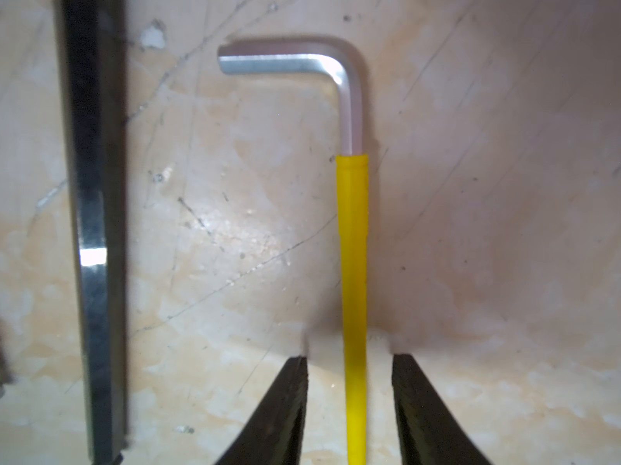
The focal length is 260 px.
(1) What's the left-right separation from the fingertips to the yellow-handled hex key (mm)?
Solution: 25 millimetres left
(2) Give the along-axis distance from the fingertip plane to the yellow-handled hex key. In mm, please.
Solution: around 19 millimetres
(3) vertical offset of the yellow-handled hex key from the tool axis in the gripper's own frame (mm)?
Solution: 96 millimetres up
